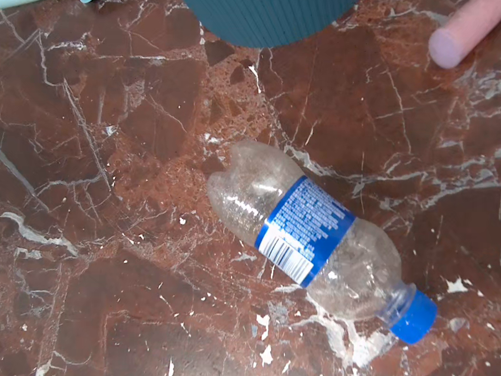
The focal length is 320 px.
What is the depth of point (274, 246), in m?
0.19
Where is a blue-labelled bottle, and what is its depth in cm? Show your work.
Position in the image: (331, 250)
Edges: (229, 168), (428, 330)
Apparent size = √((428 - 229)² + (330 - 168)²) = 257 px
True size ≈ 14.7 cm
Depth = focal length × true size / apparent size = 320 × 14.7 / 257 = 18.3 cm
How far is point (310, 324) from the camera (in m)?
0.24
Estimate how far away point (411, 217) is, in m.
0.23
